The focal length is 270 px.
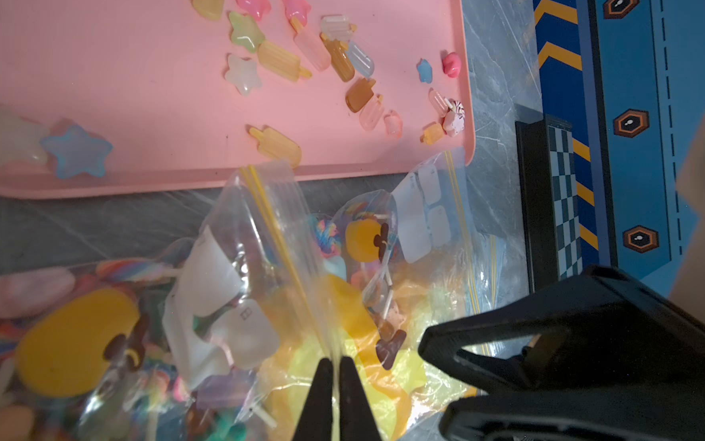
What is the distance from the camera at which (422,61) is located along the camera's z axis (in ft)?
0.890

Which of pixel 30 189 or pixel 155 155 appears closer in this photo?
pixel 30 189

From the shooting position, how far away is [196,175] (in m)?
0.136

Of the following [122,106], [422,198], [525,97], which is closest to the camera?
[122,106]

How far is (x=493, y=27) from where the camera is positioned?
15.75 inches

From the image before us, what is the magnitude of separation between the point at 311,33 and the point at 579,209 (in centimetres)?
63.0

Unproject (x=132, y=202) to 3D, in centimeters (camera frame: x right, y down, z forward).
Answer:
(-10.4, -0.8, 12.1)

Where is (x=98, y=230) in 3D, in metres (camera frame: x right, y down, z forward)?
(-0.113, 0.004, 0.112)

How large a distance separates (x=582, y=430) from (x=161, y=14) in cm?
23.2

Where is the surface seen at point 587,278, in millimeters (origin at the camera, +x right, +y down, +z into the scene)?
(105, 24, 127)

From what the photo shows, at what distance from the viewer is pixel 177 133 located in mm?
132

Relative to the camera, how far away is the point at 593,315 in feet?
0.369

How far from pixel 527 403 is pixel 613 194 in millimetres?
633

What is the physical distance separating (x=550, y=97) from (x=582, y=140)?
0.105 m

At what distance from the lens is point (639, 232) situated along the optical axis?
515 mm

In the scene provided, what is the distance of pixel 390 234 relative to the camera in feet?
0.590

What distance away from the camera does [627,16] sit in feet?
1.612

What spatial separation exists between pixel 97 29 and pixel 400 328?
0.214m

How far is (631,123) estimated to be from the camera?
0.506 metres

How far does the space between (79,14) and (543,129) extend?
504 millimetres

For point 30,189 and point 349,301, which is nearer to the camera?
point 30,189

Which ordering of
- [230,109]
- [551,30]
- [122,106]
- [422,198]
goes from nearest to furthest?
[122,106] → [230,109] → [422,198] → [551,30]

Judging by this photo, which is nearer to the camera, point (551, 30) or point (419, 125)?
point (419, 125)
